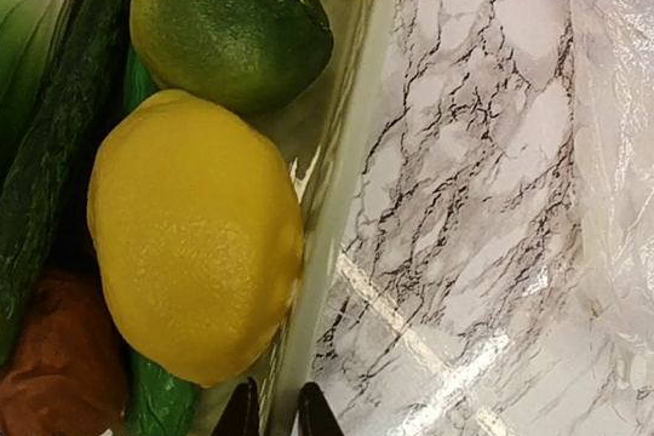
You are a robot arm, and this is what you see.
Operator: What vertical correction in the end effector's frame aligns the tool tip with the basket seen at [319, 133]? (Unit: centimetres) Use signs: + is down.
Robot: -3.7
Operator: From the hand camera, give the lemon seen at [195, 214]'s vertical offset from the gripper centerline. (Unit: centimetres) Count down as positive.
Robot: -4.2
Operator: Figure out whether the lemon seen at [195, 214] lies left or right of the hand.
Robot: left
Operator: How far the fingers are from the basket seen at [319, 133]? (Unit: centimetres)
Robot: 10.9
